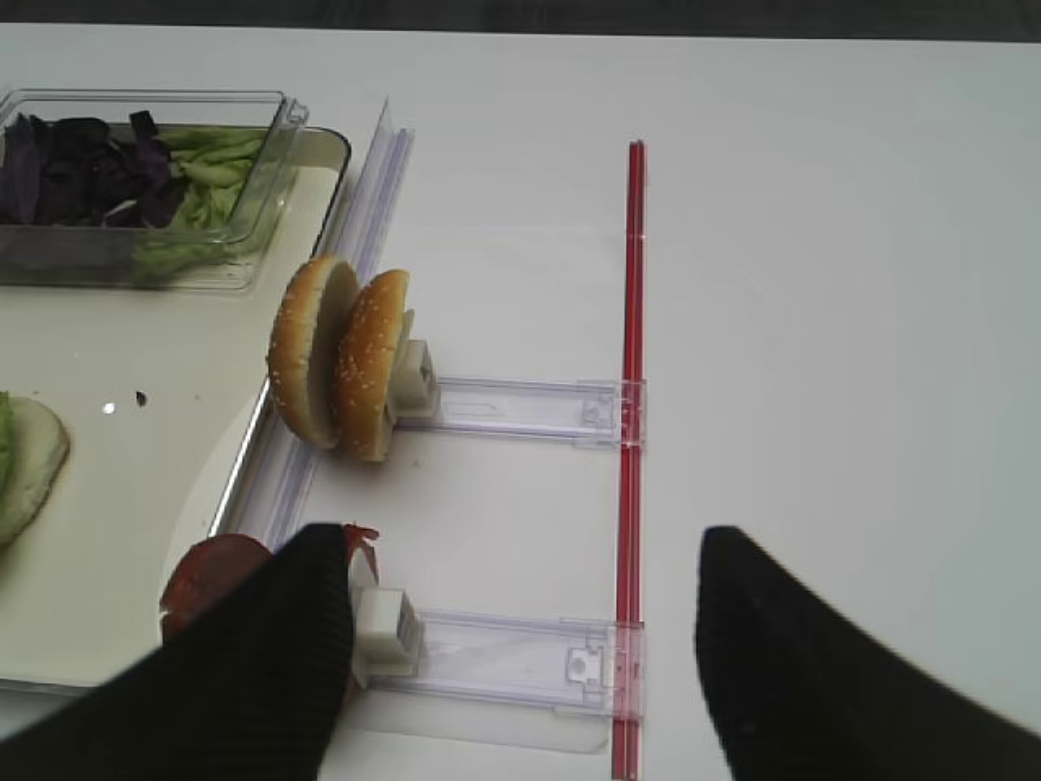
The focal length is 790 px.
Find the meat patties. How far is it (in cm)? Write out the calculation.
Location: (220, 576)
Endpoints: (161, 608), (251, 538)
Size in the image = √((251 - 161)² + (608 - 538)²) = 114 px
Real size ≈ 4.5 cm
Distance = focal length · real size / size in the image = 790 · 4.5 / 114 = 31.2 cm
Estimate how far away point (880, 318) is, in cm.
44.7
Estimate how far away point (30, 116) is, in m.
0.521
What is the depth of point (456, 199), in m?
0.521
